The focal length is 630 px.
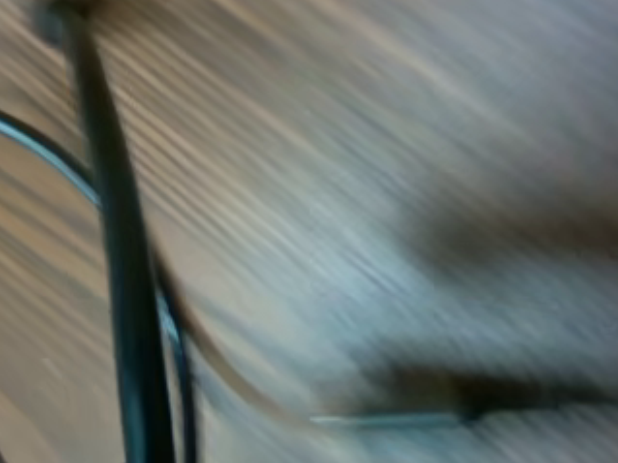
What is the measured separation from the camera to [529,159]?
0.101 m

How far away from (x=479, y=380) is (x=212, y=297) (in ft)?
0.191

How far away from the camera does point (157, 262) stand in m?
0.147

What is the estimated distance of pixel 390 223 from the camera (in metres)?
0.115

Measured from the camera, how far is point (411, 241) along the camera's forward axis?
0.115 m

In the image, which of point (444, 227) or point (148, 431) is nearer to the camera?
point (148, 431)

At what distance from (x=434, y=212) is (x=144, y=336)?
0.180ft

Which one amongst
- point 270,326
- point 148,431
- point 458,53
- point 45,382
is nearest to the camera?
point 148,431

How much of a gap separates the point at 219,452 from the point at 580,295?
98mm

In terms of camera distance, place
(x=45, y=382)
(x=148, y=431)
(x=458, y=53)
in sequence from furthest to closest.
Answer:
(x=45, y=382), (x=458, y=53), (x=148, y=431)

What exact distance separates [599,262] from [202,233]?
74mm

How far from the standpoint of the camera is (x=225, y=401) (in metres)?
0.154

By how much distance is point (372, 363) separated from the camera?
0.420 ft

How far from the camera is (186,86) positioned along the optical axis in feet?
0.407

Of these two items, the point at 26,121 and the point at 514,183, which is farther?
the point at 26,121

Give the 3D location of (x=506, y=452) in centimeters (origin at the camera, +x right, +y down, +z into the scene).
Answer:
(3.5, 4.0, 12.1)

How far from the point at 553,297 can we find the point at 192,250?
72mm

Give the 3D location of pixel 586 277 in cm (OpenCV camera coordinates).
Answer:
(4.1, 0.7, 10.4)

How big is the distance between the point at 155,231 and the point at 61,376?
0.077 metres

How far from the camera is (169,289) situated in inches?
5.82

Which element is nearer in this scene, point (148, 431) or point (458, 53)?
point (148, 431)

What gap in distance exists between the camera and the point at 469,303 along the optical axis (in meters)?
0.114

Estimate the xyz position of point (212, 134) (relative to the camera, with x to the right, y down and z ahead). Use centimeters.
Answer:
(-2.0, -1.9, 12.6)
